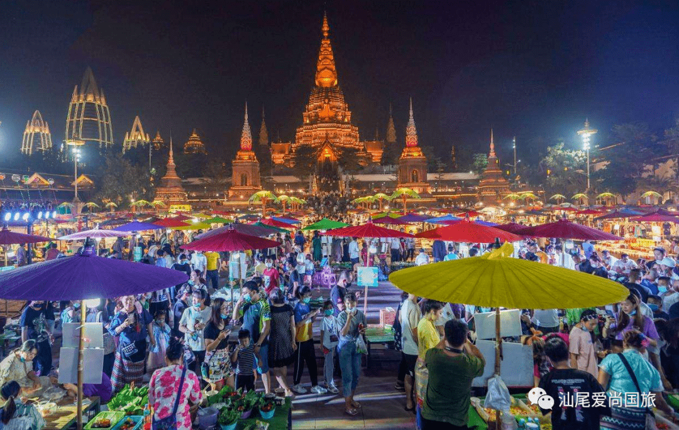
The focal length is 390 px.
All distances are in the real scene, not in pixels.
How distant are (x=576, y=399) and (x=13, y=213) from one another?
86.3 ft

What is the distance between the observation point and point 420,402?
4.11 m

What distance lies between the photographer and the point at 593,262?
10328 millimetres

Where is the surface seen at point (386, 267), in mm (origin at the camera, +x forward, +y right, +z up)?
(15289, 1859, -2096)

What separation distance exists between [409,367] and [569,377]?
2429mm

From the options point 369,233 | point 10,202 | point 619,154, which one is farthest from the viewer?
point 619,154

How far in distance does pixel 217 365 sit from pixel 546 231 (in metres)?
7.13

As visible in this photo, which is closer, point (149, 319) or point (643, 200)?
point (149, 319)

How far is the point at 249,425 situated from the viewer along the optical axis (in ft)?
13.5

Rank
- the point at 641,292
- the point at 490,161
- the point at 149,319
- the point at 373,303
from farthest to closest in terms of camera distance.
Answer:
the point at 490,161, the point at 373,303, the point at 641,292, the point at 149,319

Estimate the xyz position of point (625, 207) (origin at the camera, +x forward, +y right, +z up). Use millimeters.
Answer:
(23000, 17100, 450)

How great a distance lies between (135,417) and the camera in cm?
430

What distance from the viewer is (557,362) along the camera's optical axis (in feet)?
11.2

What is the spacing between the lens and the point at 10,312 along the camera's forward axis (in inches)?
421

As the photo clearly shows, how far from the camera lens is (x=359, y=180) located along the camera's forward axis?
180 feet

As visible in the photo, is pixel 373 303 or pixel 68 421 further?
pixel 373 303

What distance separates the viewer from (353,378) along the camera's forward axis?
5.51 m

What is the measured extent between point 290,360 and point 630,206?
27.3m

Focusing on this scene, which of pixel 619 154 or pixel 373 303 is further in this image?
pixel 619 154

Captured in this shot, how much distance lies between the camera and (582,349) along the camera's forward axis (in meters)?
4.83

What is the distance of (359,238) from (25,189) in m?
34.9

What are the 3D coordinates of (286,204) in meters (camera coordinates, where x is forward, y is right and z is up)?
(44.47, -6.13, 1.16)

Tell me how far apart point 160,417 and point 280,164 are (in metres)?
61.8
